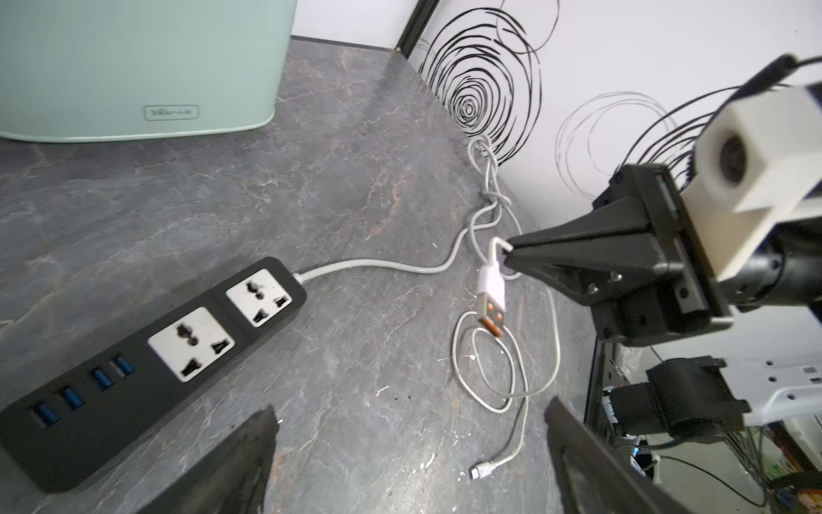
Prompt: In the left-right direction, how far is the black power strip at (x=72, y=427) from the fingers?
A. right: 167 mm
B. left: 167 mm
Response: B.

Prompt: In the wrist cam view, is the black power strip up or down from where the gripper points, and by how much?
A. up: 45 mm
B. down: 45 mm
Response: B.

Prompt: remaining TCP advance to the black power strip?
A. 30 mm
B. 61 mm
C. 43 mm
D. 87 mm
Response: A.

